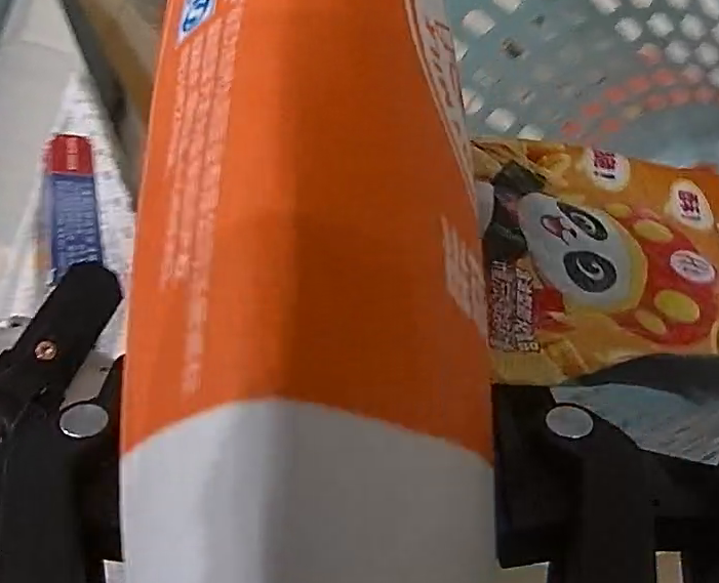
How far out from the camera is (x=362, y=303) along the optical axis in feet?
0.23

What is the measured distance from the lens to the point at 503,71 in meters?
0.32

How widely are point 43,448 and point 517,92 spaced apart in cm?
32.2

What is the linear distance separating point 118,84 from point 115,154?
16.5cm

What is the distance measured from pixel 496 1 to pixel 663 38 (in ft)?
0.31

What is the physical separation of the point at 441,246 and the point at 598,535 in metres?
0.04

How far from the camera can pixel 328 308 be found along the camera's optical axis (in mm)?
69

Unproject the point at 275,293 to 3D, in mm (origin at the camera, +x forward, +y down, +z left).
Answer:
(68, 0, 9)

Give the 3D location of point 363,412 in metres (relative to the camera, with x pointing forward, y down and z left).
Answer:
(0.067, 0.013, -0.001)

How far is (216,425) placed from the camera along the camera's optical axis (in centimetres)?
6.5

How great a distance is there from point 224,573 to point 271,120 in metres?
0.05

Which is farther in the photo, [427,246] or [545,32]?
[545,32]

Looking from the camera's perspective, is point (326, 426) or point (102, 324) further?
point (102, 324)

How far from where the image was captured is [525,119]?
13.93 inches

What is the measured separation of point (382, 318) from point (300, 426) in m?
0.01

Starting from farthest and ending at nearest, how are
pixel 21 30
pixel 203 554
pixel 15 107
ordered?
pixel 21 30
pixel 15 107
pixel 203 554

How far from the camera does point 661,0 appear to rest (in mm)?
249

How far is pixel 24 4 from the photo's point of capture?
0.84 m

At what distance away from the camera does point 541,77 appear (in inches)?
13.02

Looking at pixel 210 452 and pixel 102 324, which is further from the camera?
pixel 102 324

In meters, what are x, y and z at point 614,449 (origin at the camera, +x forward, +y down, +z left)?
(0.079, 0.023, -0.034)

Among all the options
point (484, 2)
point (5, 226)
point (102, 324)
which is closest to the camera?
point (102, 324)

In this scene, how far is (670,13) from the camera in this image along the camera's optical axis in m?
0.26
